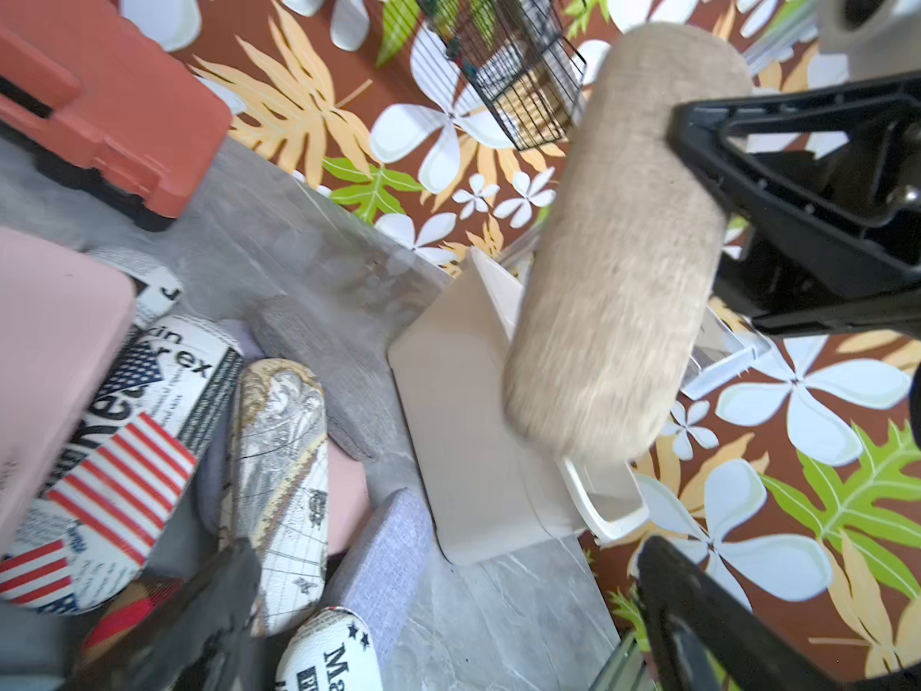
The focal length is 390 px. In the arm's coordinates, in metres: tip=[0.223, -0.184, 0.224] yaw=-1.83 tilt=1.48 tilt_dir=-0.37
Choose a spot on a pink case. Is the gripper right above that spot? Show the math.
Pink case: pixel (13, 312)
Going straight down, the gripper lands: below the image
Gap right in the image ≈ -0.132 m
Gap up in the image ≈ 0.101 m
Image right, in the arm's axes = (cos(yaw), sin(yaw)) = (cos(-1.83), sin(-1.83)) = (-0.256, -0.967)
Image up, in the arm's axes = (-sin(yaw), cos(yaw)) = (0.967, -0.256)
Move = gap right · image right + gap up · image up = -0.132 · (-0.256, -0.967) + 0.101 · (0.967, -0.256) = (0.131, 0.102) m
Goal = tip + move = (0.223, -0.184) + (0.131, 0.102) = (0.354, -0.082) m
Length of the move = √(0.131² + 0.102²) = 0.166 m
Lined up (within 0.02 m)? 0.166 ≥ 0.02, so no
